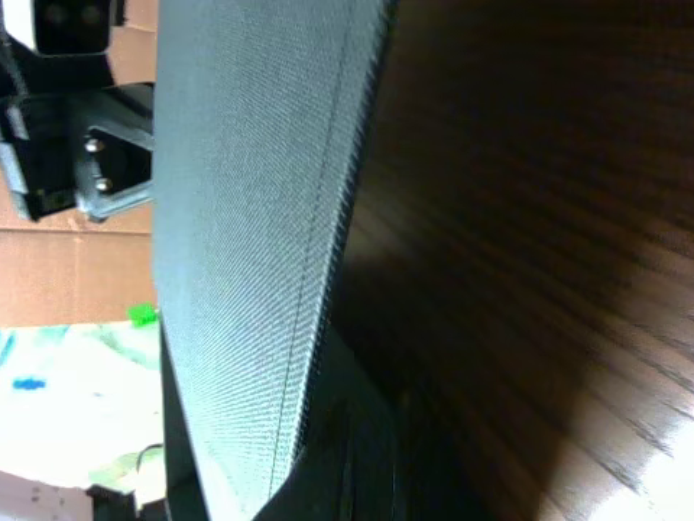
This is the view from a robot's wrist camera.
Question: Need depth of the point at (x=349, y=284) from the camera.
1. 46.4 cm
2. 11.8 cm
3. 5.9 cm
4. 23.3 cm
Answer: 4

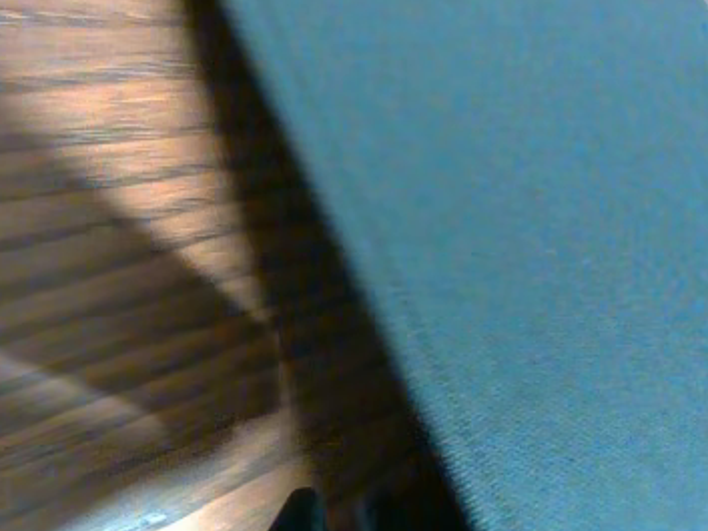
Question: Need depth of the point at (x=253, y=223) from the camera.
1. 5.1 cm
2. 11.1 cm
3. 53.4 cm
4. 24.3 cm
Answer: 2

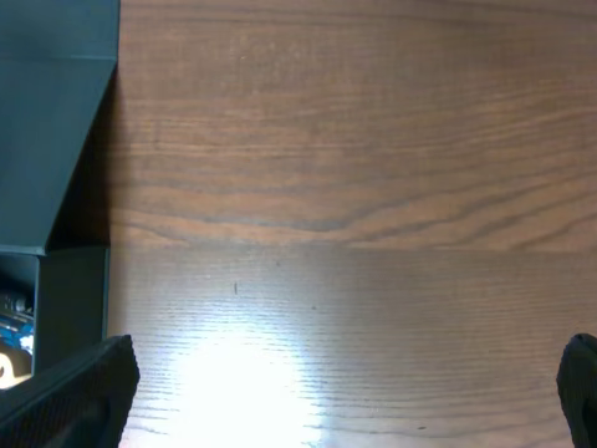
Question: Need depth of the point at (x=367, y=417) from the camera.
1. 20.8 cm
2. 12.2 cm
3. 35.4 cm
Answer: 3

